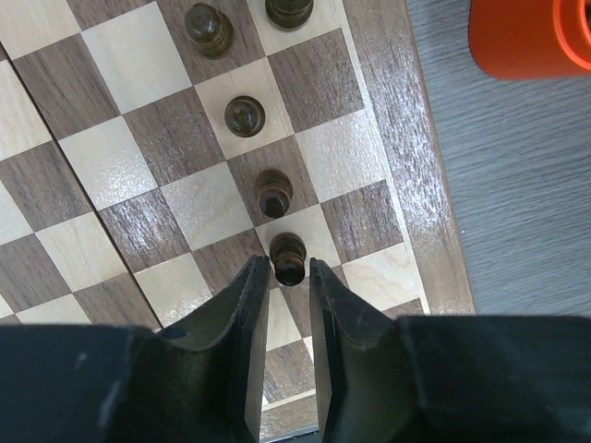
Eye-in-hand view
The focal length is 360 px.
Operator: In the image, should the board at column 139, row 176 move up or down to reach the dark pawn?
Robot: down
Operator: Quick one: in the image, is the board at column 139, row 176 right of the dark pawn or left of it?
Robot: left
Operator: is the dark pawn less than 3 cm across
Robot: yes
